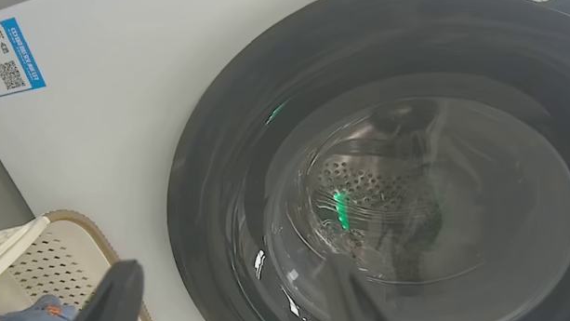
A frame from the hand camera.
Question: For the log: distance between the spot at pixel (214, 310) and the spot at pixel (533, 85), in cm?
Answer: 36.9 cm

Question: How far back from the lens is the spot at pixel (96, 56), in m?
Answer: 0.408 m

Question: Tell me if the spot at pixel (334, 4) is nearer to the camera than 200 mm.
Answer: no

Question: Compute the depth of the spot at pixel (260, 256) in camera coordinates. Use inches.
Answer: 18.8 in

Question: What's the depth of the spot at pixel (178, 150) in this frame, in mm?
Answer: 414 mm

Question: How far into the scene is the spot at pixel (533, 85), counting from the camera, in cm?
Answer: 36.1 cm

